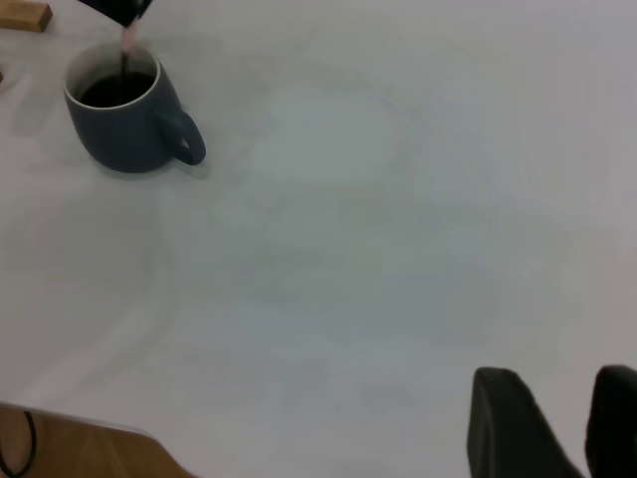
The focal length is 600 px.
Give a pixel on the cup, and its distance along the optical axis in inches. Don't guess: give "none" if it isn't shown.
(124, 128), 20.8 inches
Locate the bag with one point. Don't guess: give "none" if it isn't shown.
none
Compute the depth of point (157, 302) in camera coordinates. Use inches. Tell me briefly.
The estimated depth of point (157, 302) from the camera is 20.1 inches.
